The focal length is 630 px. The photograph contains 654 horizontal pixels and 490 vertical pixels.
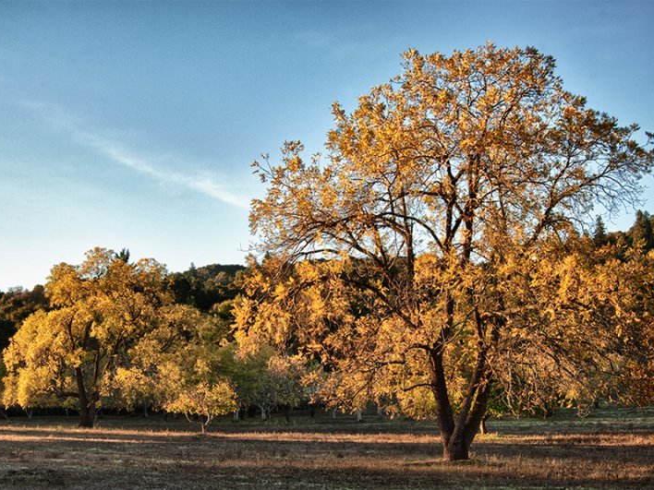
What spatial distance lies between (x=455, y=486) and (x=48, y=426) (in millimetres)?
51499

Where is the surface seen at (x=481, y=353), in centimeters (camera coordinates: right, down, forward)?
(522, 368, 2132)

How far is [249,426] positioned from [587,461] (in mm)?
50787

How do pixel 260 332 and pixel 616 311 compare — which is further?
pixel 260 332

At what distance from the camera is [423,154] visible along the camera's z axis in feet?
66.6

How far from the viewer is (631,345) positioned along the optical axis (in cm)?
1968

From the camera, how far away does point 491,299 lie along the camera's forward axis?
20419 mm

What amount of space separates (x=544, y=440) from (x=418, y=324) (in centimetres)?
2856

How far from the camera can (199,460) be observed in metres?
25.3

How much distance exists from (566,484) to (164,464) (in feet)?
45.1

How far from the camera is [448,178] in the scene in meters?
21.1

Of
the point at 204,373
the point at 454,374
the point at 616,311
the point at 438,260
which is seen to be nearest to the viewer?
the point at 616,311

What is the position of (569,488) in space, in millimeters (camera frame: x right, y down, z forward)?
(6293, 6332, 16436)

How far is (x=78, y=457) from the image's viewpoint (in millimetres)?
24256

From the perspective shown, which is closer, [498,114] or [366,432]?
[498,114]

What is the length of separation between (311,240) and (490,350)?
6716 millimetres

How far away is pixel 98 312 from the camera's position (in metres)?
50.8

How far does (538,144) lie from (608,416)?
222 ft

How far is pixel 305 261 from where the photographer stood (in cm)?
2086

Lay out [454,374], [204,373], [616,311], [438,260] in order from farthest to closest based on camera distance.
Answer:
1. [204,373]
2. [454,374]
3. [438,260]
4. [616,311]

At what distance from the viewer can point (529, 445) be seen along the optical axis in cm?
4092

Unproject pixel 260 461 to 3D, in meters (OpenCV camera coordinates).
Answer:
(-2.68, 8.68, 25.06)
